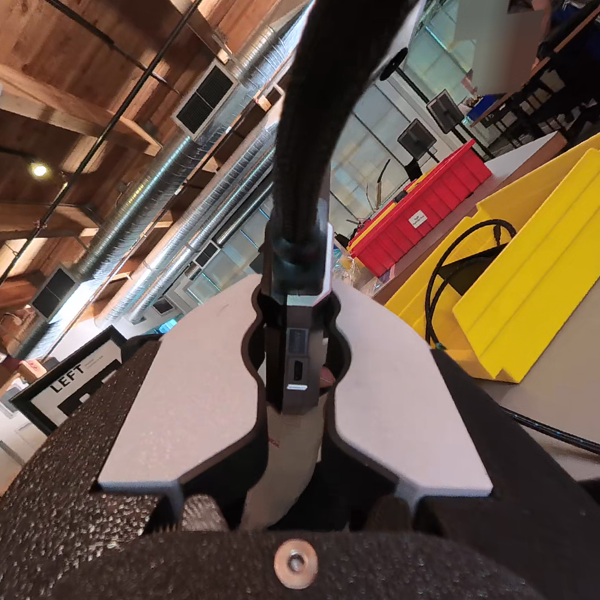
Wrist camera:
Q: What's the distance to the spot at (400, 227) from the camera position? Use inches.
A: 39.2 inches
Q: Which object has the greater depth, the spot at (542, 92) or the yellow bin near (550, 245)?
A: the spot at (542, 92)
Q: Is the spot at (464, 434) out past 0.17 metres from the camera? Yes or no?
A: no
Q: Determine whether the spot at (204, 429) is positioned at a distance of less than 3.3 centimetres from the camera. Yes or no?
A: no
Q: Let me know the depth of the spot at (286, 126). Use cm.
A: 6.3 centimetres
